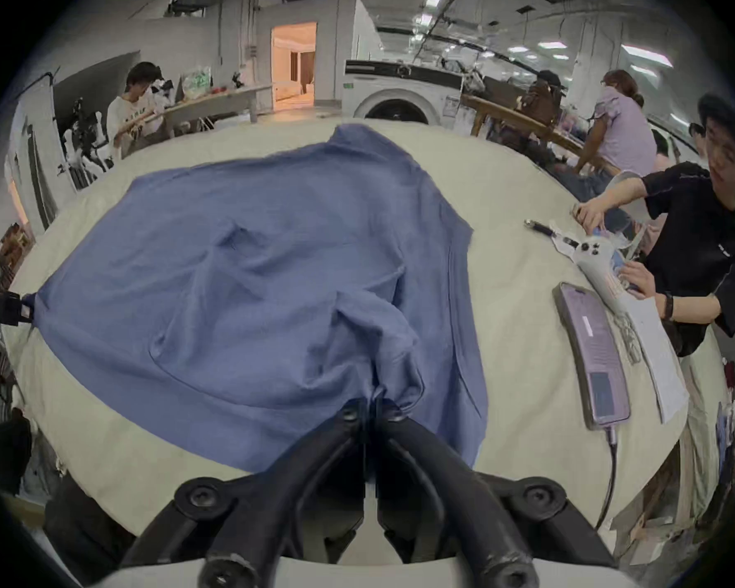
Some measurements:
Distance between the surface at [530, 359] and the surface at [300, 109] please
In centimeters, please. Round it.
Answer:
Roughly 599 cm in a straight line.
What's the difference between how far the surface at [407, 212] is and how far the surface at [411, 355] is from the camera? In centimeters, please. Round it.
Answer:
The surface at [407, 212] is 12 cm farther back.
the surface at [372, 139] further from lens than the surface at [530, 359]
Answer:
yes
Along the viewing direction, how far away is the surface at [174, 365]? In centimeters, please. Round it.
Answer:
13 cm or so.
Depth reading at the surface at [300, 109]? In centimeters, please. Round it.
Answer:
Looks like 410 cm.
Give an estimate of the distance between the surface at [372, 139] and the surface at [411, 355]. In centimeters, please. Round it.
Answer:
My estimate is 37 cm.
